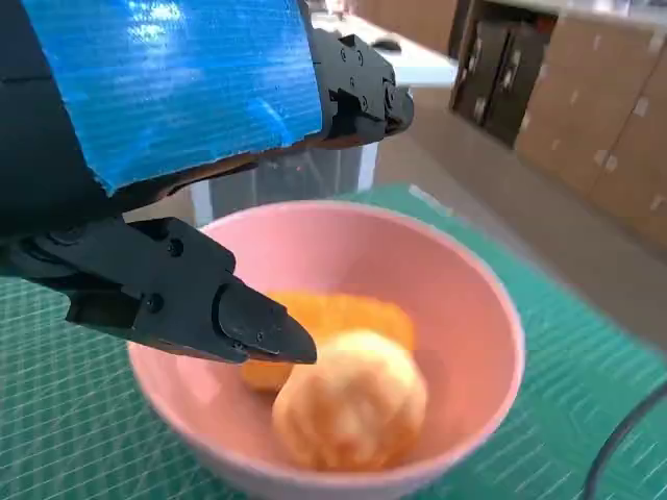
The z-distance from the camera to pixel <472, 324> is 0.23 m.
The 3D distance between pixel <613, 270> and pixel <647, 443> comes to 1.73 m.
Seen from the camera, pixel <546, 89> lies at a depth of 2.39 m.
